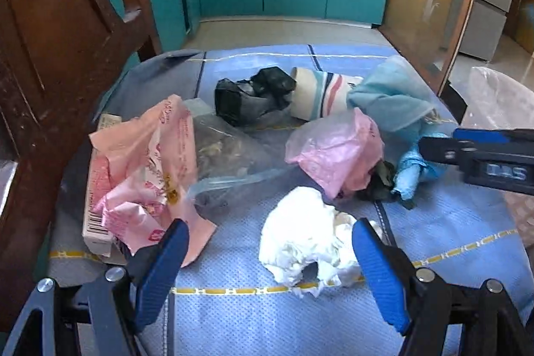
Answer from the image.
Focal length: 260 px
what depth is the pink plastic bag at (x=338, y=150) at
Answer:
0.162 meters.
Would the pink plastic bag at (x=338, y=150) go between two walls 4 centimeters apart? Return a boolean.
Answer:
False
